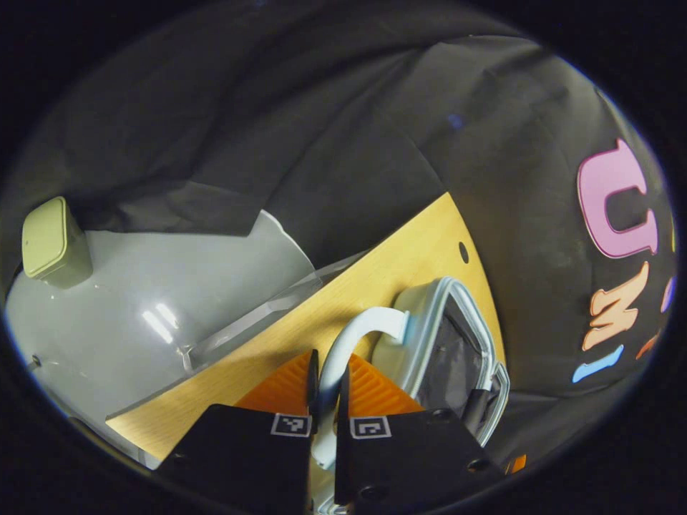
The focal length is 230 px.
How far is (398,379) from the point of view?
0.13 m

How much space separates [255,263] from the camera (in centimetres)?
75.2

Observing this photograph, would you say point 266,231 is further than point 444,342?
Yes

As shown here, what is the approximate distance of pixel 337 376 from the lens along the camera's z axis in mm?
106

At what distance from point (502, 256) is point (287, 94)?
0.68 m

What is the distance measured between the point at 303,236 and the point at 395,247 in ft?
2.08

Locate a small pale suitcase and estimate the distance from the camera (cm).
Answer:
(449, 350), 22.1 cm

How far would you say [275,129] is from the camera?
42.7 cm

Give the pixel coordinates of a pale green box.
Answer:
[51,243]

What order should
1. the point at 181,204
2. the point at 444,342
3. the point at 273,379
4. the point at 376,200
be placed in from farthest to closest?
the point at 376,200, the point at 181,204, the point at 444,342, the point at 273,379

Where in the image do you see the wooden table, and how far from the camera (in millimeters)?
(377,272), 227 millimeters

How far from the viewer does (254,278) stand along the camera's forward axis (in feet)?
2.40

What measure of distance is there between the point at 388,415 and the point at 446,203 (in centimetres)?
53.8

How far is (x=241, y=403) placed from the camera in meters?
0.07

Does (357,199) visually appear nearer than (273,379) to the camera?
No

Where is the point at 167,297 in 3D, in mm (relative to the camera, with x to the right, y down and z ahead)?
(-512, 133, 516)

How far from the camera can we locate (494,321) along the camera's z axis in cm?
54.5

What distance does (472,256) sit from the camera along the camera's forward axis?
521 mm

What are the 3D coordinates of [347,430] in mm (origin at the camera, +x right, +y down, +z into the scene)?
(2, 69, 59)

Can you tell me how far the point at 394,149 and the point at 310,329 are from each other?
570mm
